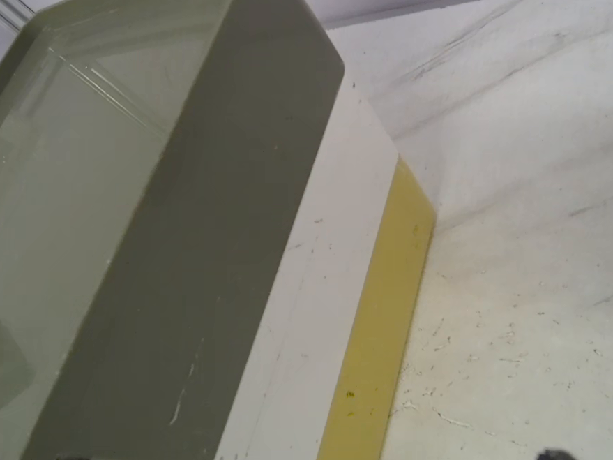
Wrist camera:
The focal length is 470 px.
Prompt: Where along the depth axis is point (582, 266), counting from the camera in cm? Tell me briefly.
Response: Approximately 27cm.

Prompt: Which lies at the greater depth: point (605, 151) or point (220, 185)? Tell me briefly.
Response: Point (605, 151), by depth.

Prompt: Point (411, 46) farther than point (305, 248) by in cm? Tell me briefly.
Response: About 21cm further away.

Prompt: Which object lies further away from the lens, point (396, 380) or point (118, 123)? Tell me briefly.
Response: Point (396, 380), I'd say.

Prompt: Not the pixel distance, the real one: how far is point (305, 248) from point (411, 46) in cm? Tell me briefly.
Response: Around 28cm.

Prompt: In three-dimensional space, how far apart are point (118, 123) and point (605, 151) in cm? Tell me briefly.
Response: Roughly 28cm in a straight line.

